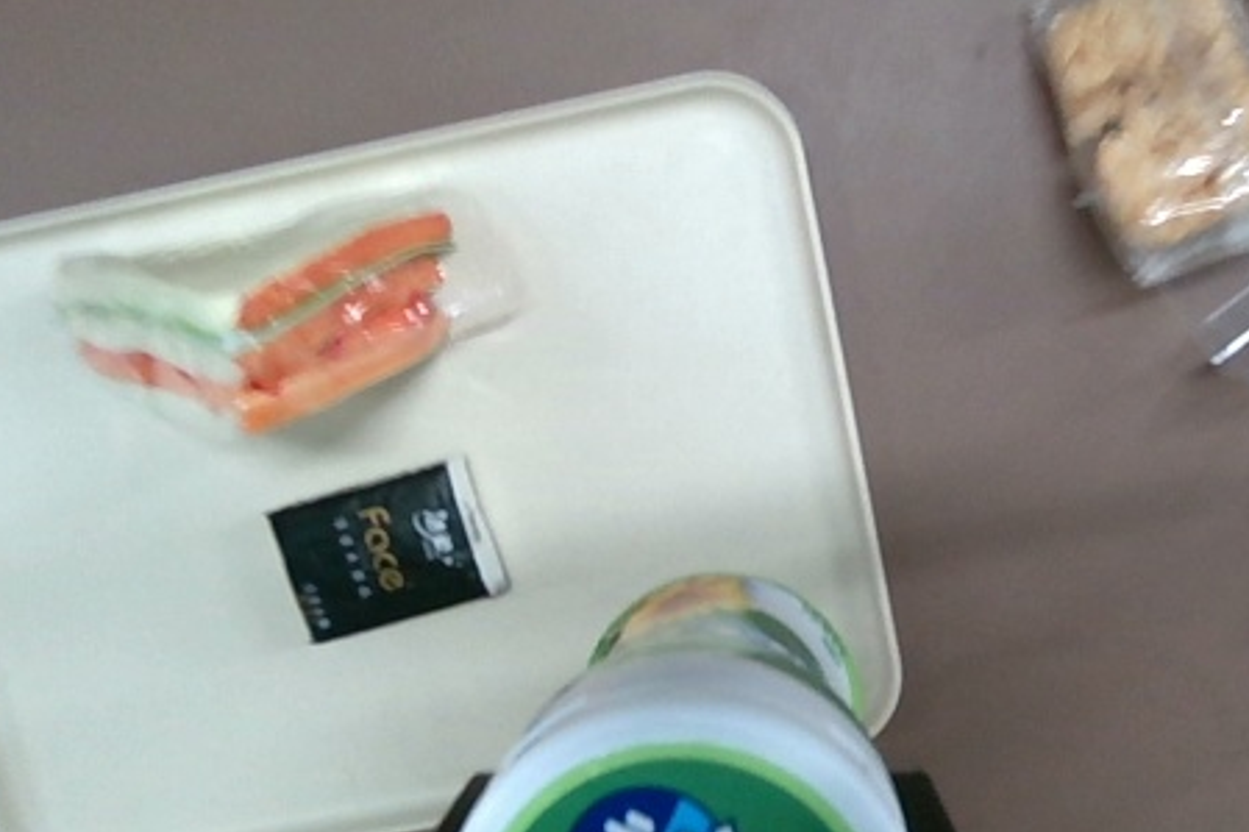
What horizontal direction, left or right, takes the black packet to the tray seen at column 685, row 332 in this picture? Right
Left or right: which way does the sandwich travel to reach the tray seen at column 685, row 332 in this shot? Right
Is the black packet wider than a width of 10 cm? No
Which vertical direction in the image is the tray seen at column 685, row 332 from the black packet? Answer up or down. Up
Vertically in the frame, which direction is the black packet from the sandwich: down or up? Down
